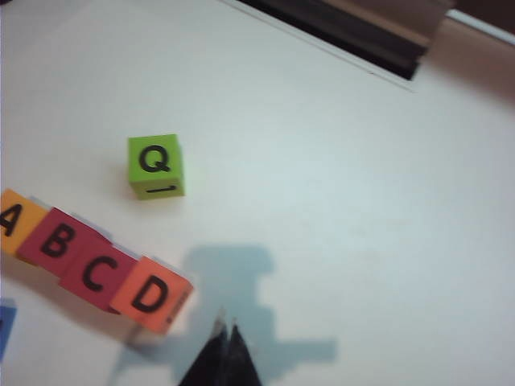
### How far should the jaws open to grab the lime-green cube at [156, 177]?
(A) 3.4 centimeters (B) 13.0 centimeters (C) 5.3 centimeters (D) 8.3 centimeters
(C) 5.3 centimeters

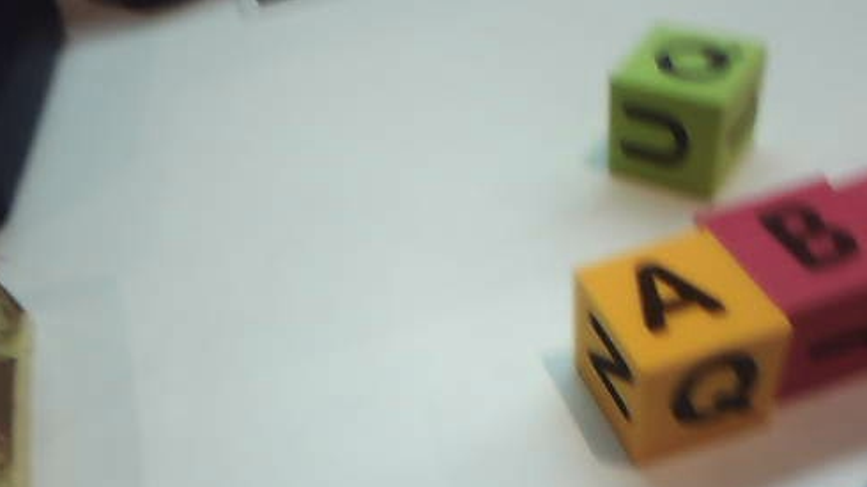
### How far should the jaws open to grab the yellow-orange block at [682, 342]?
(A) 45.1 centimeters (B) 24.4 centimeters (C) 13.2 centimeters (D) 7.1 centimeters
(D) 7.1 centimeters

